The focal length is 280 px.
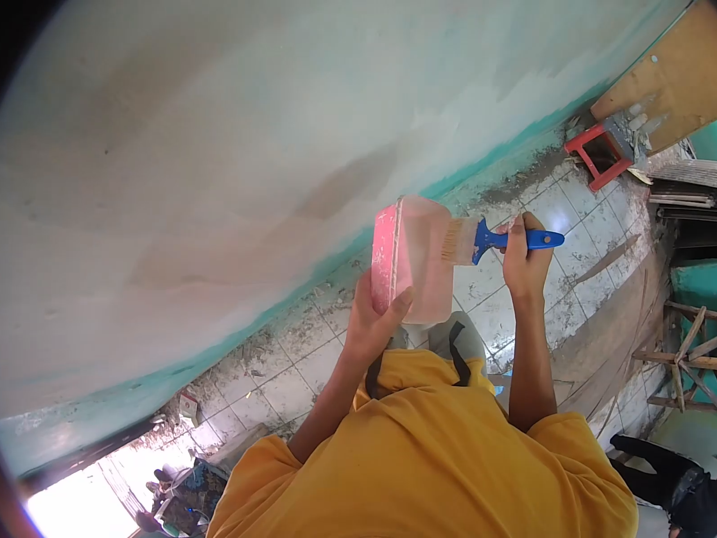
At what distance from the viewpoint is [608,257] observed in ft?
3.723

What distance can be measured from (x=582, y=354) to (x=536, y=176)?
1065 millimetres

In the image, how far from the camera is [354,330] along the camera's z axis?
1.189ft

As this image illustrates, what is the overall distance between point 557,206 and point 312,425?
1557 millimetres

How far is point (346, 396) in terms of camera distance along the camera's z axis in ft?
1.132

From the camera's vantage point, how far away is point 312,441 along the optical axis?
1.090 ft

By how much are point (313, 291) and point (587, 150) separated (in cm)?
191.7

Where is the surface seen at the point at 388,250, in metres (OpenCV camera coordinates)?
(0.042, -0.025, 0.388)

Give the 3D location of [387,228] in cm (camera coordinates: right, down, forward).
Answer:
(4.2, -5.9, 39.7)

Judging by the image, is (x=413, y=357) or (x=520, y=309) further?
(x=413, y=357)

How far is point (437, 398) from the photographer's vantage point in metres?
0.322

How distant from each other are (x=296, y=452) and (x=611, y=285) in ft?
5.820

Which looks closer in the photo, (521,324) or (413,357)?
(521,324)

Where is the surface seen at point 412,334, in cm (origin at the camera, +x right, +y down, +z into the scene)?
(26.1, 31.9, 129.7)

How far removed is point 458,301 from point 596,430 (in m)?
1.457

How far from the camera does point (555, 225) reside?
1211 millimetres

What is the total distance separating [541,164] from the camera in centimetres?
123.0

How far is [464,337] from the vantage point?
2.056 feet

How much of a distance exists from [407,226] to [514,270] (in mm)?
206

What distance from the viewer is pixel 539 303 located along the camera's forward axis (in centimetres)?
30.7
